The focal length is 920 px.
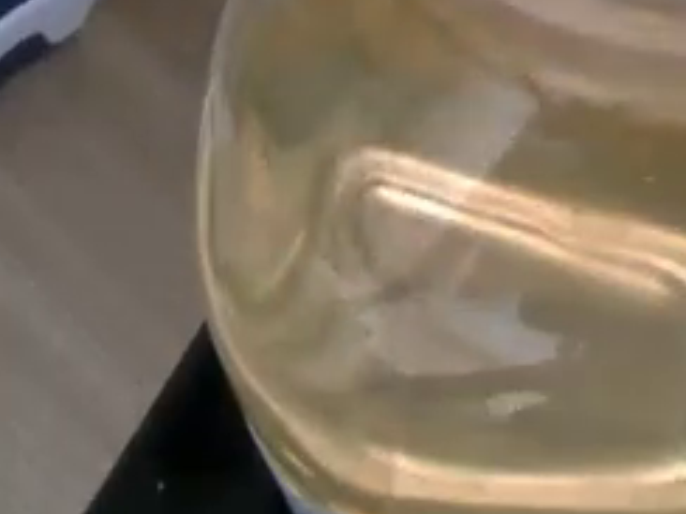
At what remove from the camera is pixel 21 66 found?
1.430 feet

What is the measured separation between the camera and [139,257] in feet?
1.442

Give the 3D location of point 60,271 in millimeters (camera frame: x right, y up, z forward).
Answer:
(-120, -6, 417)

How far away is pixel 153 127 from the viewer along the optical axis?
1.553 feet

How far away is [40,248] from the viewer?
41.6 cm

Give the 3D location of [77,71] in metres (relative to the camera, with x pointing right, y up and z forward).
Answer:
(-0.127, 0.091, 0.464)

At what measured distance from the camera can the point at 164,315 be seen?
43.3 cm

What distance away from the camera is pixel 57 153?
440 millimetres

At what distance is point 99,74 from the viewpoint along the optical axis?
18.49 inches

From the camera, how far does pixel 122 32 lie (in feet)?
1.597

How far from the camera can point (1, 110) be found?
0.435 meters

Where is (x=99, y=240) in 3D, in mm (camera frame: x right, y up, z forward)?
(-108, 8, 432)
